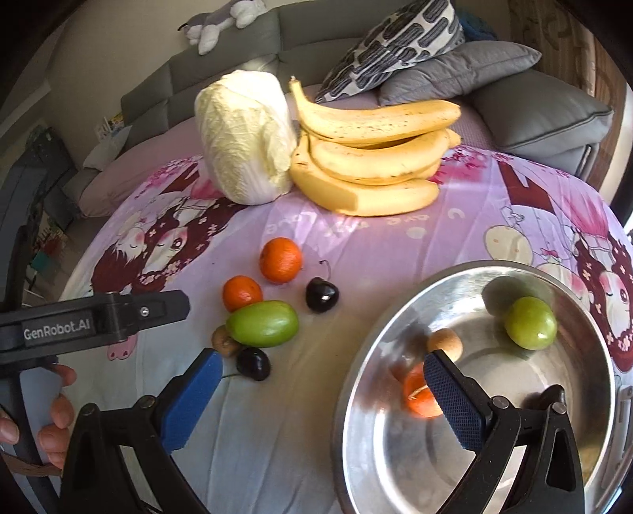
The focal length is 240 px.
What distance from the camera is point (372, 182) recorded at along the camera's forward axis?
22.6 centimetres

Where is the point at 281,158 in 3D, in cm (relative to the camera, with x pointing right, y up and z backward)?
(-3.6, 11.0, -20.1)

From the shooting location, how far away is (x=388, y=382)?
5.89 inches

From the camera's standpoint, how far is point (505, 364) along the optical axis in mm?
138

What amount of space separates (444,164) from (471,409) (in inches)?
12.79

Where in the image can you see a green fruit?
(530, 322)

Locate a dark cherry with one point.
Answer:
(552, 395)

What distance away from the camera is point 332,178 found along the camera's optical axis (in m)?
0.241

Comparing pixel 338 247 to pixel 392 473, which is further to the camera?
pixel 338 247

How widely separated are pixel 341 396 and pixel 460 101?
63.9cm

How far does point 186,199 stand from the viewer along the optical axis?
34.7 centimetres

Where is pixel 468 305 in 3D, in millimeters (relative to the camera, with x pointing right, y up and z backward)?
(116, -21, -166)

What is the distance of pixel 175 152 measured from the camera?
64.2 cm

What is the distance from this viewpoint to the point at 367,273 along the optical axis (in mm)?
206

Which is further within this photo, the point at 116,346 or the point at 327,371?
the point at 116,346

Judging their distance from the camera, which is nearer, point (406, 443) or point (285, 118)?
point (406, 443)

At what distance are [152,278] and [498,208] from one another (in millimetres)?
442

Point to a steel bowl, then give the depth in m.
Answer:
(356, 375), 0.134 m

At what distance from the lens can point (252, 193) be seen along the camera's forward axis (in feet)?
0.861

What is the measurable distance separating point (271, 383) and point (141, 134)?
182.6 cm

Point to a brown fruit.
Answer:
[444,344]
